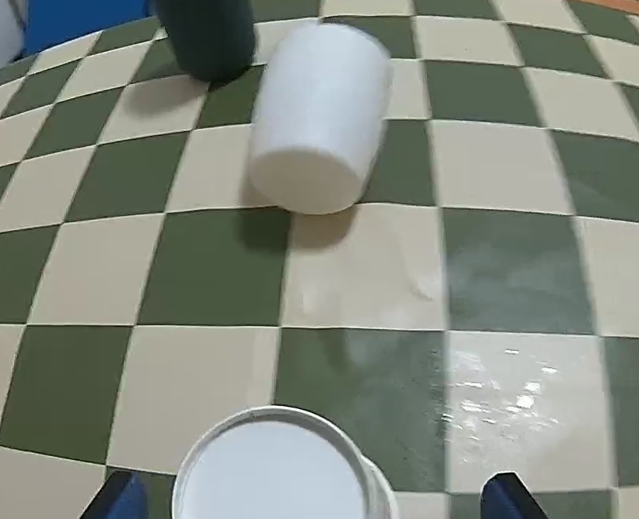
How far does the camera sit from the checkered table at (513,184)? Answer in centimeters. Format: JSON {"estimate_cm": 26.5}
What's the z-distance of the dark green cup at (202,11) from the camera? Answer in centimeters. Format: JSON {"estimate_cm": 30.1}
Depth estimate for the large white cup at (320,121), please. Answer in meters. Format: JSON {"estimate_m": 0.227}
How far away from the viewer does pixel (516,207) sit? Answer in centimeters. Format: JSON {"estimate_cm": 25.4}
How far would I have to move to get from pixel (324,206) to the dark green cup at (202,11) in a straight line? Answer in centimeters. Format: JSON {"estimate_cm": 17.8}
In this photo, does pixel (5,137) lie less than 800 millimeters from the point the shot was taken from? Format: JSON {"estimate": true}
